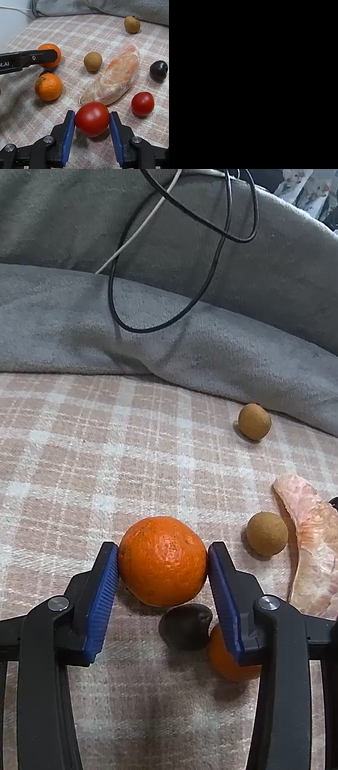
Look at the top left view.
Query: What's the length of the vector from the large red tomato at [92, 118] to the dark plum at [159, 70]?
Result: 94 millimeters
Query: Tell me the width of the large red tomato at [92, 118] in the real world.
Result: 31 millimeters
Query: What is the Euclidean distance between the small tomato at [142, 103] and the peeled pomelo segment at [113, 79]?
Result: 39 millimeters
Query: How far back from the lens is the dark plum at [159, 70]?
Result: 136 millimeters
